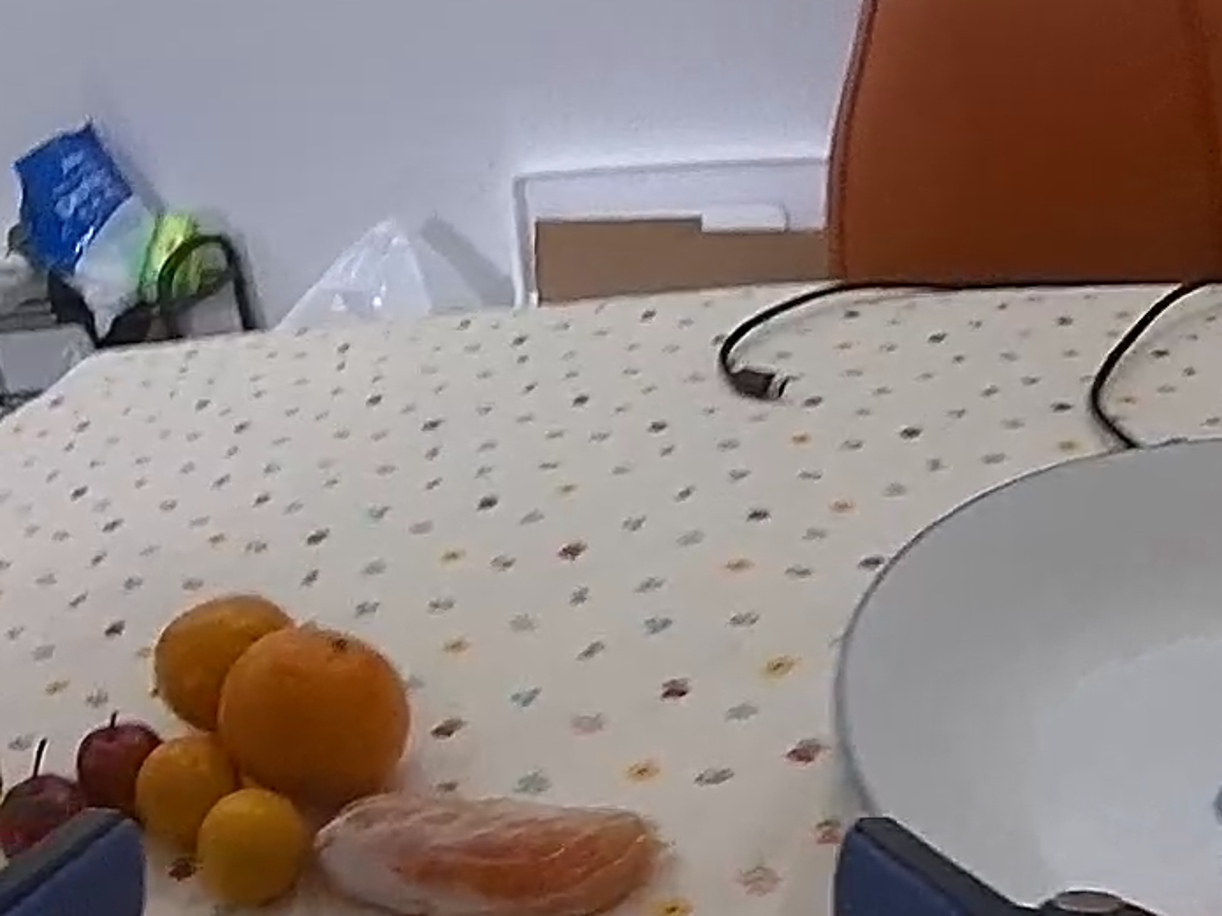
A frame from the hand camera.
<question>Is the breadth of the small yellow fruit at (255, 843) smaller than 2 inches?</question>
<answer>Yes.</answer>
